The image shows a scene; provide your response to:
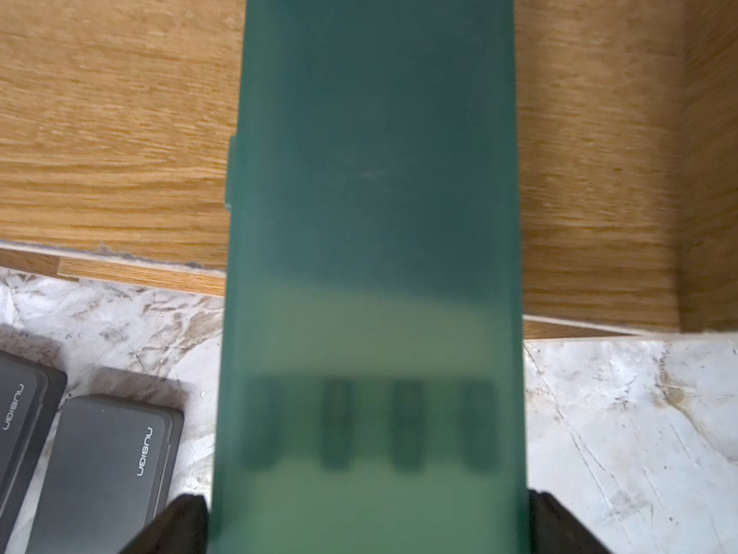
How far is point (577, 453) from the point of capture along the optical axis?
0.28 m

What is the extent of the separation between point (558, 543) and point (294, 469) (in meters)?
0.05

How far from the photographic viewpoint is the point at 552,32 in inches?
5.09

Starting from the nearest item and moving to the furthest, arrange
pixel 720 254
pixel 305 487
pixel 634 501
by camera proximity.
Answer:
pixel 305 487 < pixel 720 254 < pixel 634 501

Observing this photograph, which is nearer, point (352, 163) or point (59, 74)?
point (352, 163)

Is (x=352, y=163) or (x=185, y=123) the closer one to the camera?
(x=352, y=163)

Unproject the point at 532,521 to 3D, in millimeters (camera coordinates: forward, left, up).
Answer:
(90, -36, -50)

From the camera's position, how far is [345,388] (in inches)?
3.46

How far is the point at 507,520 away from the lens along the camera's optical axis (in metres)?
0.08

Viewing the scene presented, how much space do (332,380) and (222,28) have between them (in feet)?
0.36

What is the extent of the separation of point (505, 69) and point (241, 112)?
6.5 centimetres

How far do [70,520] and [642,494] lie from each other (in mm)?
363

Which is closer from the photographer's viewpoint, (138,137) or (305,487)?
(305,487)

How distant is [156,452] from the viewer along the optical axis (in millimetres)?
250

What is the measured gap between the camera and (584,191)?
4.82 inches

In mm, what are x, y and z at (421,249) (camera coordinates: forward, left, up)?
(93, -12, 6)

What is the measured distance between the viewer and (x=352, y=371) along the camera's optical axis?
8.8cm

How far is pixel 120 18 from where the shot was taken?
13.0cm

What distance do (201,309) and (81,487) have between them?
0.12 m

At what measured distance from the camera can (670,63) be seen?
5.09 inches

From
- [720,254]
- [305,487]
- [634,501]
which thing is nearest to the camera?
[305,487]

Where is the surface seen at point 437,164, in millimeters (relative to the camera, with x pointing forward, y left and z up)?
(96, -16, 25)
